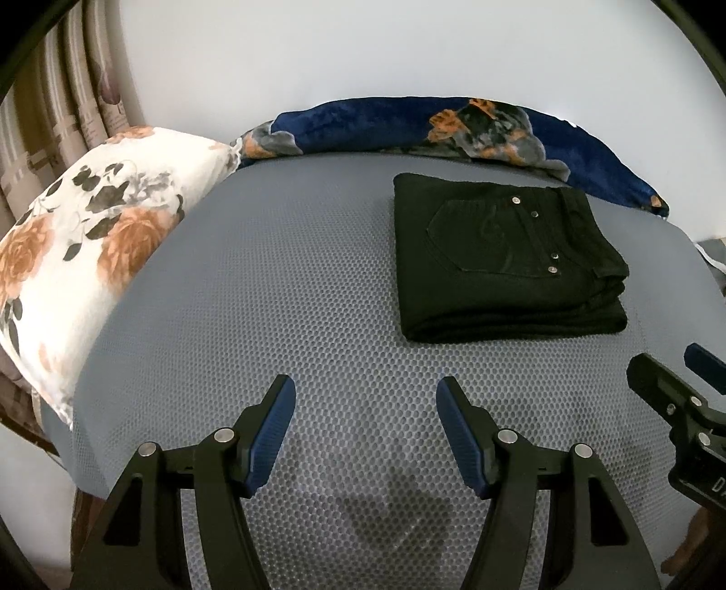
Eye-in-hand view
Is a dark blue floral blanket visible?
yes
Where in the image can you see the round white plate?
no round white plate in this image
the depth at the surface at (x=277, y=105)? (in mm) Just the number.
495
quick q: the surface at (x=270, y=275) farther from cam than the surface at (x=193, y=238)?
no
